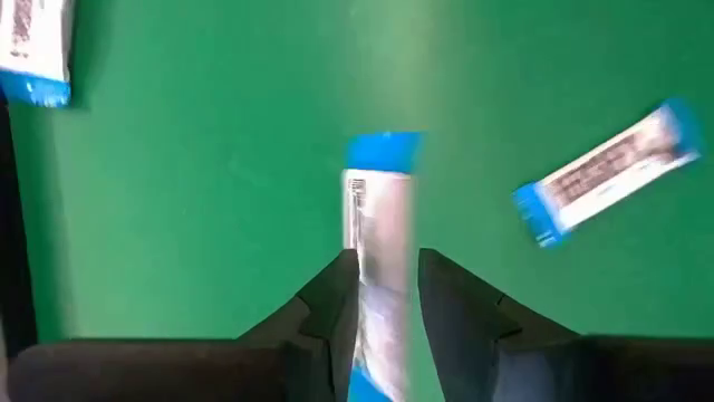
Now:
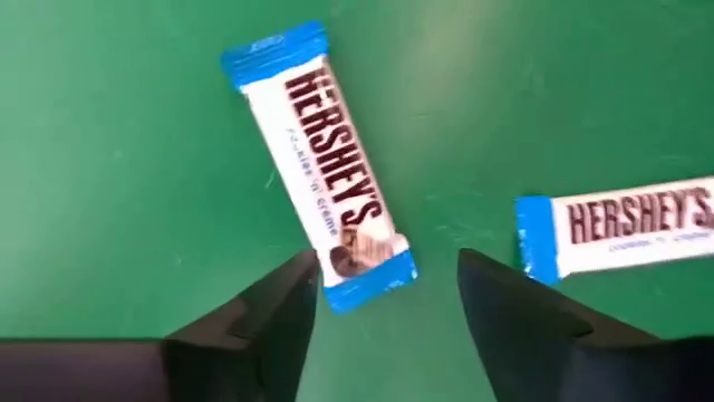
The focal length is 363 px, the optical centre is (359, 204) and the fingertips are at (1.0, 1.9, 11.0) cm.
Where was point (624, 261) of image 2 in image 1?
[605, 204]
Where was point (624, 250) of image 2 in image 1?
[605, 194]
